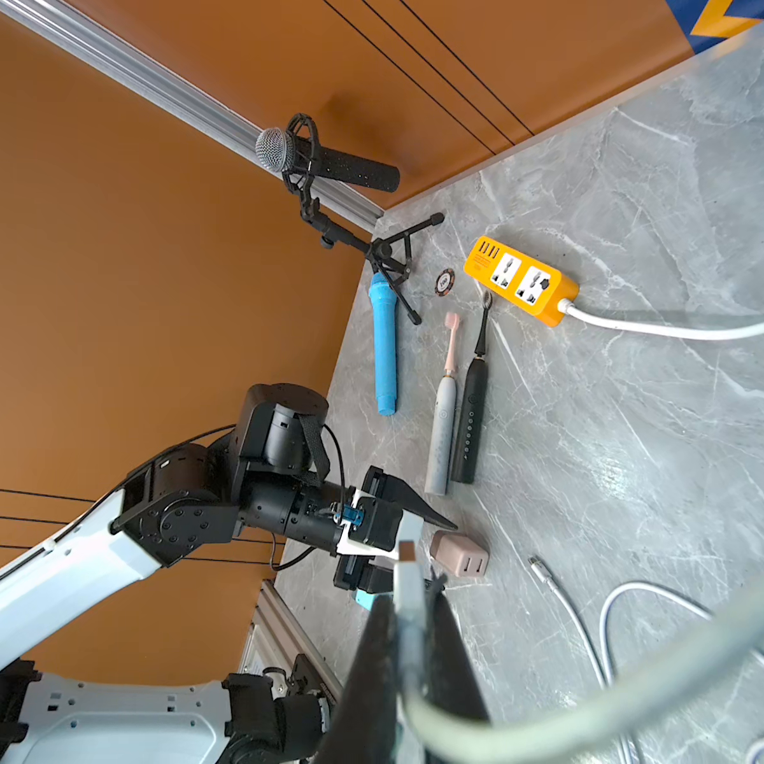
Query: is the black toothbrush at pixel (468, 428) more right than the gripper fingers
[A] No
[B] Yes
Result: [B] Yes
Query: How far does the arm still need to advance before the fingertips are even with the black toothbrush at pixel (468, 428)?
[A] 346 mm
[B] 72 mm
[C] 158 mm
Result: [A] 346 mm
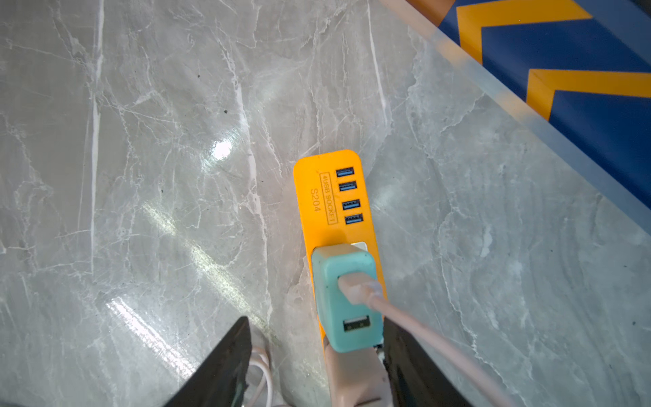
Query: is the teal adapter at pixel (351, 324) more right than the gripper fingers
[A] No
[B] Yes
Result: [B] Yes
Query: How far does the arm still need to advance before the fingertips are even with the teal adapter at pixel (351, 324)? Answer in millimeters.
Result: 11 mm
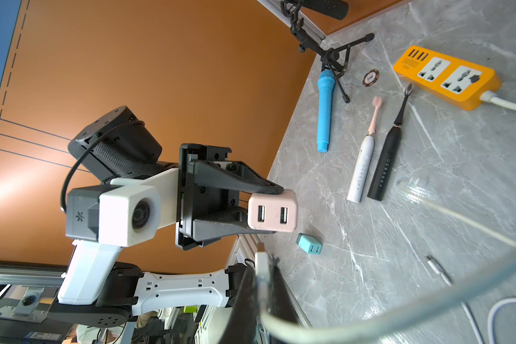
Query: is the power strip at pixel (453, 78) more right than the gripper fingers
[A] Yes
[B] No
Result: [A] Yes
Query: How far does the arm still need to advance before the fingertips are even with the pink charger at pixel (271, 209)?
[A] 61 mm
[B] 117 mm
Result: [A] 61 mm
